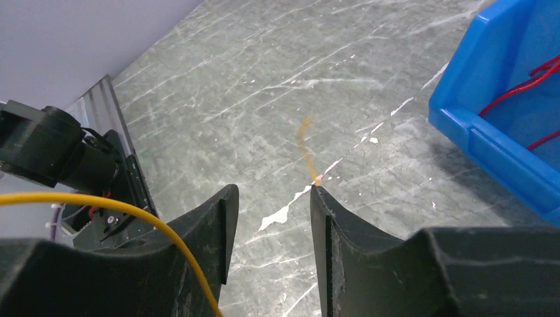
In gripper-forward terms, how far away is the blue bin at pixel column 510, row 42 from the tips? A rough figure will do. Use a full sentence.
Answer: The gripper's remaining advance to be level with the blue bin is 5 inches.
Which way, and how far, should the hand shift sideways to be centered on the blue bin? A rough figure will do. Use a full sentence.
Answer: The sideways correction needed to align the end effector with the blue bin is 7 inches to the right.
